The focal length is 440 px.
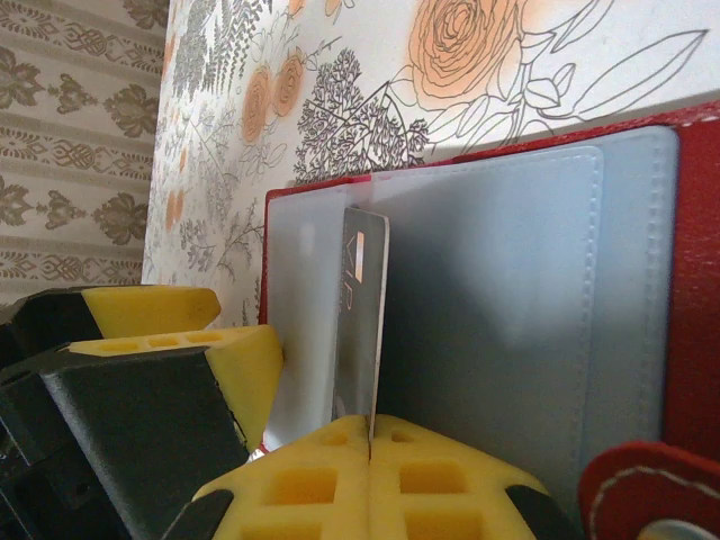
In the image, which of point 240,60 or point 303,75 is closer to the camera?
point 303,75

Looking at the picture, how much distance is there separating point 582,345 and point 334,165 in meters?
0.10

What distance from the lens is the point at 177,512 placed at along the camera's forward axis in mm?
116

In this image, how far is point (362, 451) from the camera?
74 millimetres

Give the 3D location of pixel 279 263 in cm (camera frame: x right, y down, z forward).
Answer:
(-3.2, -0.2, 16.6)

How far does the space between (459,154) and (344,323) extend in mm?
50

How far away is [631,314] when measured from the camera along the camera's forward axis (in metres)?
0.07

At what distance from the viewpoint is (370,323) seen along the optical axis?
8.9cm

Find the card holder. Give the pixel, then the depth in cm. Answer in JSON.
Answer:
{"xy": [506, 281], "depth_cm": 8.3}

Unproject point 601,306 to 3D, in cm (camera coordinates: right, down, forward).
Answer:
(3.8, 0.6, 6.9)

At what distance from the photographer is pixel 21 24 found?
0.50 m

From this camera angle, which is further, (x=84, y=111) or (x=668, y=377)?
(x=84, y=111)

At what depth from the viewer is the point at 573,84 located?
80 millimetres

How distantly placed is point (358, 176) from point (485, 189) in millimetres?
58

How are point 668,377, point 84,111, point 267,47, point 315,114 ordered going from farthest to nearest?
point 84,111
point 267,47
point 315,114
point 668,377

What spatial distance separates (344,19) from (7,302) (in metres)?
0.57

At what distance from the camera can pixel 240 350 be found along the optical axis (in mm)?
130

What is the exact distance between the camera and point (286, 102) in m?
0.19
